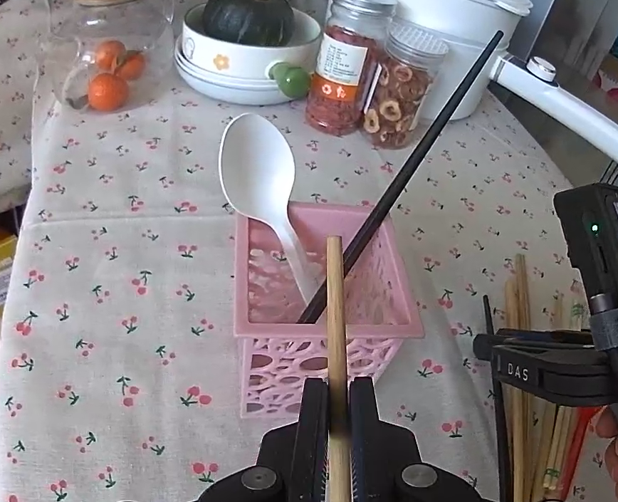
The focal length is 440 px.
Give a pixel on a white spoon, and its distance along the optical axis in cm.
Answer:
[258, 170], 19.5 cm

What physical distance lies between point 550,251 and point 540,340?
20.4 centimetres

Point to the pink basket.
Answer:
[317, 361]

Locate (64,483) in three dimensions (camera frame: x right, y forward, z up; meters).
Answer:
(-0.136, 0.186, -0.122)

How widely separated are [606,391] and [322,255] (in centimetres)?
16.0

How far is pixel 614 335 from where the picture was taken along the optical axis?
15.6cm

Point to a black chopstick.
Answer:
(401, 181)

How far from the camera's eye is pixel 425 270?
1.111 ft

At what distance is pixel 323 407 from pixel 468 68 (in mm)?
436

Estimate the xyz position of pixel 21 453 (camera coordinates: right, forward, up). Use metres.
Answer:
(-0.166, 0.188, -0.110)

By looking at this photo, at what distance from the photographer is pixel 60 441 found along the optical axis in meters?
0.200

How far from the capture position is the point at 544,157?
1.692ft

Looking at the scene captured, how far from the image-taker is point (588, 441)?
250 millimetres

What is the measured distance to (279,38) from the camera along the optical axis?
0.419 m

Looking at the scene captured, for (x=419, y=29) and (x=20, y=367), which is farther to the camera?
(x=419, y=29)

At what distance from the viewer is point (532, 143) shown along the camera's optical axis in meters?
0.534

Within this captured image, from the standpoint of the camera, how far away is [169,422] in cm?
22.4

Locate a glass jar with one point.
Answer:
(111,12)

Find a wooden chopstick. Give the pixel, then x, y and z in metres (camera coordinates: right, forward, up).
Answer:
[334, 311], at (0.008, 0.136, -0.019)

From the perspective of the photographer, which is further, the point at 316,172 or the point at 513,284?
the point at 316,172

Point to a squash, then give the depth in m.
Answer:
(245,33), 0.401 m

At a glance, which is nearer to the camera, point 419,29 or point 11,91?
point 419,29

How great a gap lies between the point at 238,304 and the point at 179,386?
105 millimetres
